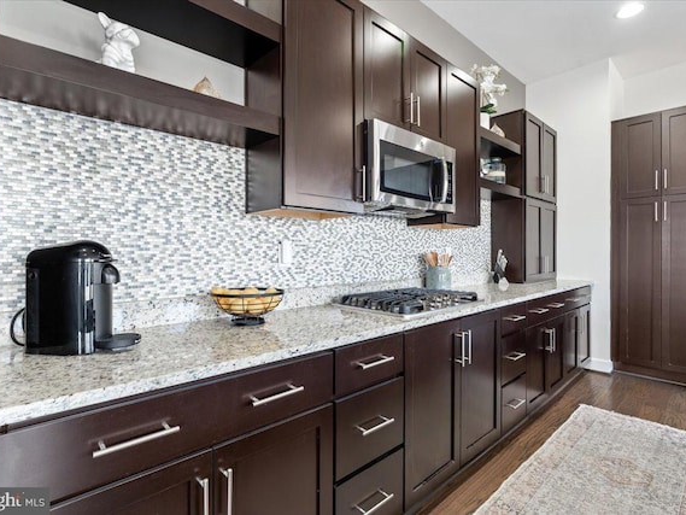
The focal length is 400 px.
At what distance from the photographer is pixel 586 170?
381 centimetres

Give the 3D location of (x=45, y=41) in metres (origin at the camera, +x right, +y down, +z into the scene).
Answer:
(-0.98, -0.71, 1.33)

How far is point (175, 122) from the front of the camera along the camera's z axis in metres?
1.47

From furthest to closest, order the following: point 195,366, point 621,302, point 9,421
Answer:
point 621,302, point 195,366, point 9,421

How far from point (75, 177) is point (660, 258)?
427 cm

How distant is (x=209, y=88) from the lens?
4.99 feet

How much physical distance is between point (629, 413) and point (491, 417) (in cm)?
139

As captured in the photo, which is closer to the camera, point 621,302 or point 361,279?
point 361,279

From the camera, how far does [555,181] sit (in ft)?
12.9

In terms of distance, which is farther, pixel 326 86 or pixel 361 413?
pixel 326 86

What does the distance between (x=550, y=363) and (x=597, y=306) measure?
1299 mm

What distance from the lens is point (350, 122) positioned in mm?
1837

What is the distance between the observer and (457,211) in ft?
8.19

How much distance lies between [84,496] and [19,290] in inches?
29.0

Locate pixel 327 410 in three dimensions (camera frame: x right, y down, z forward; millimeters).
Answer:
(-51, 513, 1334)

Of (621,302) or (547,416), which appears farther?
(621,302)

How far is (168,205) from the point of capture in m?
1.59

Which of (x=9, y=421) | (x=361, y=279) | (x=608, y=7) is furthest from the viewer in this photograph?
(x=608, y=7)

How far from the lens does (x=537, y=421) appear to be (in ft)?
8.77

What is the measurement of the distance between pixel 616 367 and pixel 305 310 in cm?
340

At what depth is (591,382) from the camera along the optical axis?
3.46 meters

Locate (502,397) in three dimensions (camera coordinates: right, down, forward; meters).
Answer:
(0.93, 0.81, 2.29)

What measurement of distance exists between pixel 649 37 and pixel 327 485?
4.20 m
